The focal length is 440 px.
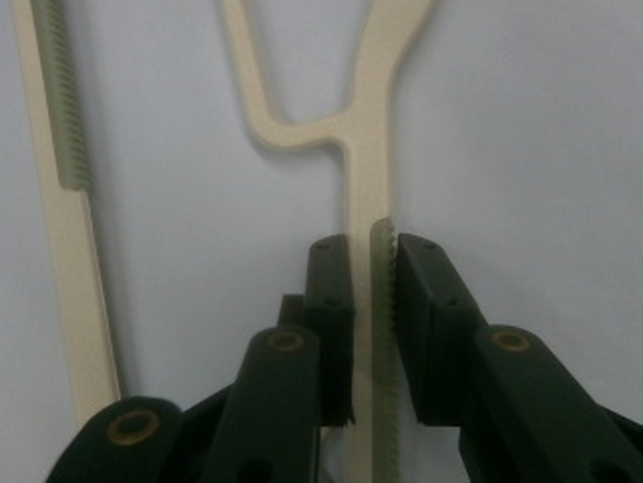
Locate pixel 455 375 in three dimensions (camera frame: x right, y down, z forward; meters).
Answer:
(0.022, 0.022, 0.070)

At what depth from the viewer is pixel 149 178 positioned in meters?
0.12

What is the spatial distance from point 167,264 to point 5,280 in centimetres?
4.6

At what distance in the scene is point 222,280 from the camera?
115mm

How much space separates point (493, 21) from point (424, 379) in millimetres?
100

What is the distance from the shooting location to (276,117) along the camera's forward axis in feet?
0.39

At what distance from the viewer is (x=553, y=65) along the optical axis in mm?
115

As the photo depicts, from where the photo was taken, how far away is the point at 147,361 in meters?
0.11

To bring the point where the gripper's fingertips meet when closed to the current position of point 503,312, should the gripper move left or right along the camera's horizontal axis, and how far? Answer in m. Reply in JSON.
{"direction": "right", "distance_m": 0.035}

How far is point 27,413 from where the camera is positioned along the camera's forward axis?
0.378 ft

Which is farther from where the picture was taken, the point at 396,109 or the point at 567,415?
the point at 396,109

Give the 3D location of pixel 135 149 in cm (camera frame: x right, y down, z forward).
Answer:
(-5.1, -2.5, 12.1)

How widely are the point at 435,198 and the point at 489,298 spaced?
29 millimetres

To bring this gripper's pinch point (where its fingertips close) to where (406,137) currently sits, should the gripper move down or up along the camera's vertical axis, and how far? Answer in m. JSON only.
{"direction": "up", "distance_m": 0.034}

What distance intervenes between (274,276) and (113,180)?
2.05 inches

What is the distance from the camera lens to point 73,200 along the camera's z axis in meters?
0.10

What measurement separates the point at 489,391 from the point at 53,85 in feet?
0.37

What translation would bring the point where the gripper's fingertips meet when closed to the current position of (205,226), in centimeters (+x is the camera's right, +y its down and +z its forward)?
(-4.2, -1.1, 0.5)

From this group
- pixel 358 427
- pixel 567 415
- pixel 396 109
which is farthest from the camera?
pixel 396 109

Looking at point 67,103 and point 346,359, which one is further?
point 67,103

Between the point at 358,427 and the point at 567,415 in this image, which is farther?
the point at 358,427

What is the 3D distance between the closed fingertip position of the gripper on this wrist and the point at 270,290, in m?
0.03

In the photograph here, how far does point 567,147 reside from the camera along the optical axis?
113 mm

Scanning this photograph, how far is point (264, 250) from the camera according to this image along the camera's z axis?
0.378 ft

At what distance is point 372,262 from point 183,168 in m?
0.06

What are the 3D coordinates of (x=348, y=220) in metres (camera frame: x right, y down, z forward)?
(0.006, -0.005, 0.094)

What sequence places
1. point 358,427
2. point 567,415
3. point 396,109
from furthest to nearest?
point 396,109 → point 358,427 → point 567,415
